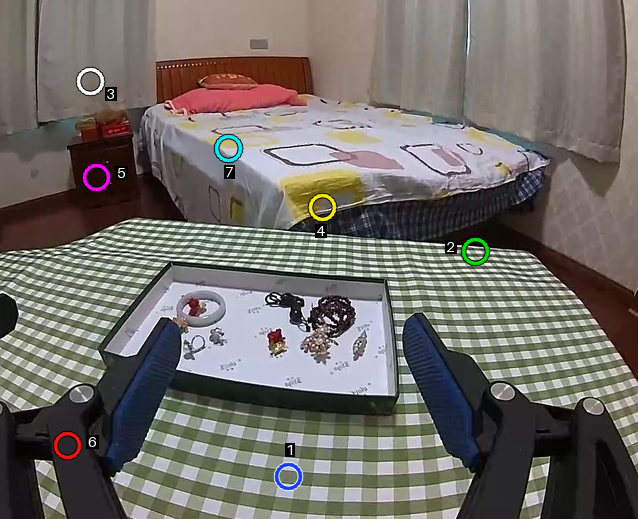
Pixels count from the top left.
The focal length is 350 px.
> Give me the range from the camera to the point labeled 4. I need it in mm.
807 mm
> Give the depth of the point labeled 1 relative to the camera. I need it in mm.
270 mm
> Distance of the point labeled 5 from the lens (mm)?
1951 mm
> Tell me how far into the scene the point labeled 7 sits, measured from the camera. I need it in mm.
1016 mm
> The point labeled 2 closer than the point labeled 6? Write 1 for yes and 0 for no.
0
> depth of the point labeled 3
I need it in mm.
1820 mm
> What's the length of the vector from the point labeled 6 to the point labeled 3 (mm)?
2662 mm
